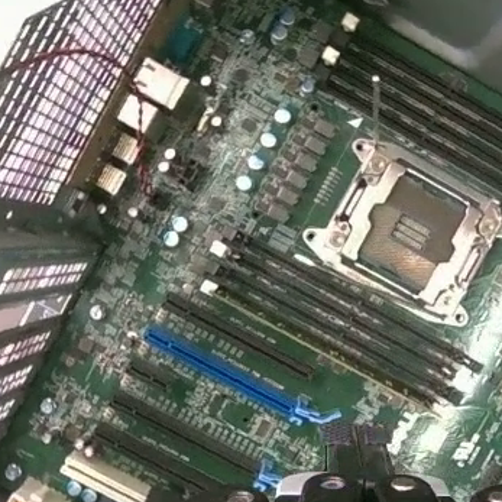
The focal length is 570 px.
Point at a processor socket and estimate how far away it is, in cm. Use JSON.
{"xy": [410, 235], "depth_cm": 31.4}
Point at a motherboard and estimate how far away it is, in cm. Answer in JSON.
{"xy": [349, 245], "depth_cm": 30.9}
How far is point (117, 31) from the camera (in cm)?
24.4
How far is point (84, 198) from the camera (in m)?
0.282
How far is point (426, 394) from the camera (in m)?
0.316
